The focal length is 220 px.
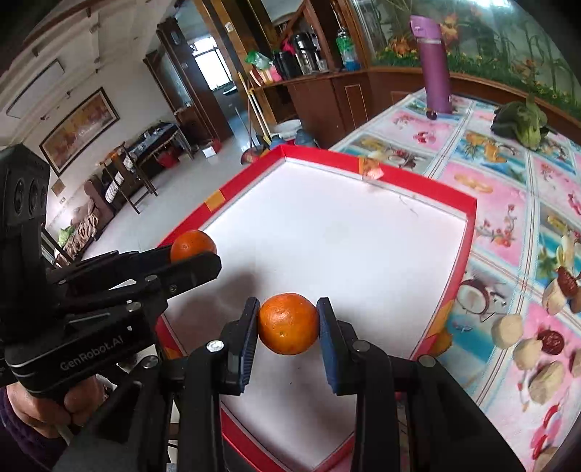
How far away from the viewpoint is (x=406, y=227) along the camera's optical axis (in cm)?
18.4

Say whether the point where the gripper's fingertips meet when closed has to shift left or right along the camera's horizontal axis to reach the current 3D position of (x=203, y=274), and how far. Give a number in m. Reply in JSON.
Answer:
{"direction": "left", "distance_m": 0.052}

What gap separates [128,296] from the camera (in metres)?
0.080

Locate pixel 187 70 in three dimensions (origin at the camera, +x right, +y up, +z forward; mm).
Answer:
(-1506, 2632, 2347)

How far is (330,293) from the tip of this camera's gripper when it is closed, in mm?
48

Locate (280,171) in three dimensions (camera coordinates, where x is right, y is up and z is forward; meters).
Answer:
(-0.011, 0.104, 0.300)

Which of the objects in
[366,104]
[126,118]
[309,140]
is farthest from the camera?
[126,118]

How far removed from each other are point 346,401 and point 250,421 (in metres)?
0.068

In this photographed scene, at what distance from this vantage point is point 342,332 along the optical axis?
0.295ft

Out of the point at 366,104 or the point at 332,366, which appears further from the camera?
the point at 366,104

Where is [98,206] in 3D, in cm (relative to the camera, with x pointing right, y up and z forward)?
(-330.7, 67.8, 281.3)

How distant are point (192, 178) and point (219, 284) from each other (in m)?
2.810

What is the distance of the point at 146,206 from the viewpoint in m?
2.653

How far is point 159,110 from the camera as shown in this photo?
3510mm

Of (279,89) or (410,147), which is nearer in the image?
(410,147)

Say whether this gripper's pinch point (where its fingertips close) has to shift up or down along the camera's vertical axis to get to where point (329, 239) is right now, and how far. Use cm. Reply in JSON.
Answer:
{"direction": "up", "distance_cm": 4.2}

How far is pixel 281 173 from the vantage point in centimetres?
29.4

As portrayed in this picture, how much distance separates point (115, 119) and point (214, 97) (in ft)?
7.528

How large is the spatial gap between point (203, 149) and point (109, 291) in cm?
349.9

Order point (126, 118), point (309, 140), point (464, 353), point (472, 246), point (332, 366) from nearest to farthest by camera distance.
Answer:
point (332, 366), point (464, 353), point (472, 246), point (309, 140), point (126, 118)

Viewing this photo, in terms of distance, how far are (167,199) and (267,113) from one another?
162.3cm

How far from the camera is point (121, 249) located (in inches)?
83.83

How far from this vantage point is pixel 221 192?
0.265 m

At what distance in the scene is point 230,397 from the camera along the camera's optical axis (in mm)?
133

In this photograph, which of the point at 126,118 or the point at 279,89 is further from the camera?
the point at 126,118

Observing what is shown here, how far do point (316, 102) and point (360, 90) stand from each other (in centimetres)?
32.8

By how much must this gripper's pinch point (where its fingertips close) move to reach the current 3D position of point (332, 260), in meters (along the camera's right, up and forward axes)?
(0.036, 0.024, 0.056)
